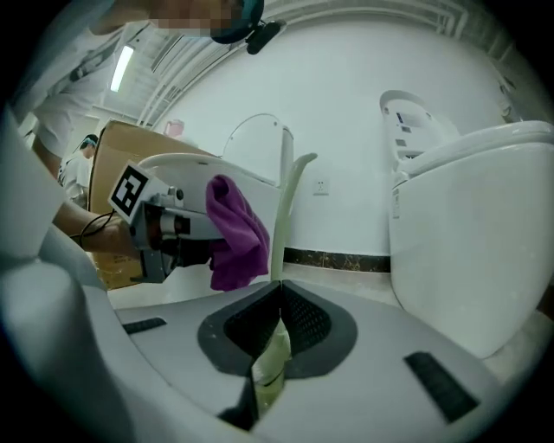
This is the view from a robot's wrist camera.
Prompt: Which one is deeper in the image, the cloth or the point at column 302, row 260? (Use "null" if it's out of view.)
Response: The point at column 302, row 260.

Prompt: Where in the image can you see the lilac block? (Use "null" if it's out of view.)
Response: null

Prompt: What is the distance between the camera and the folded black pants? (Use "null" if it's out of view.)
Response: null

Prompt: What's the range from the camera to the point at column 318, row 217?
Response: 70.3 centimeters.

